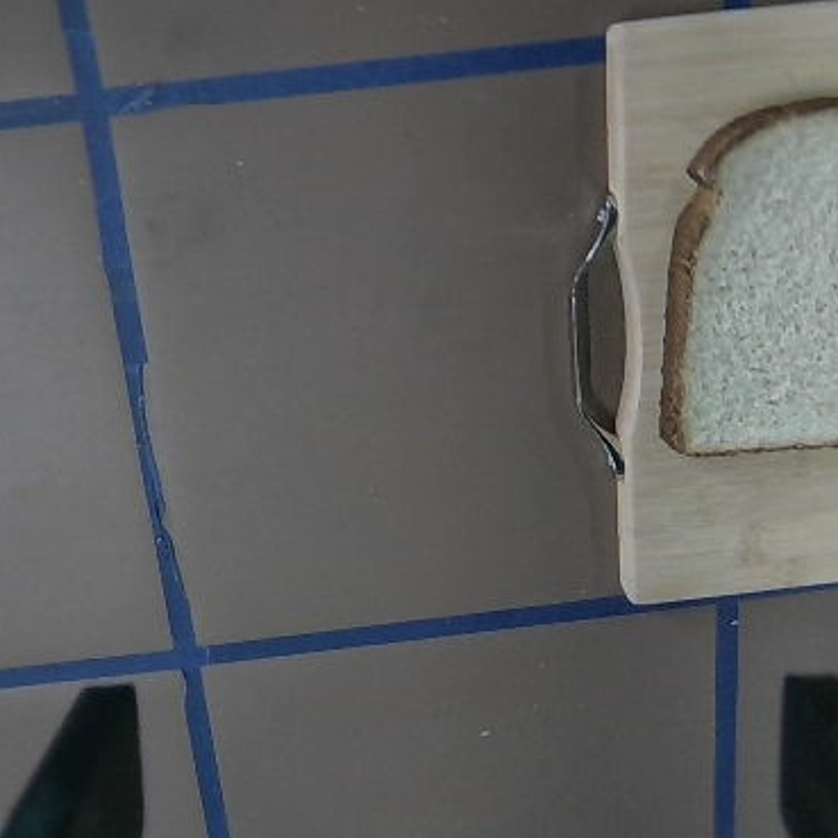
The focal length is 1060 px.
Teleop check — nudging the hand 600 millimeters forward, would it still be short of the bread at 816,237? No
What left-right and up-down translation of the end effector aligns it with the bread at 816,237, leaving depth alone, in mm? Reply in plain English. Shift 148 millimeters to the right and 63 millimeters up.
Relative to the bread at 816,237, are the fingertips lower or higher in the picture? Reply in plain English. The fingertips are lower in the picture.
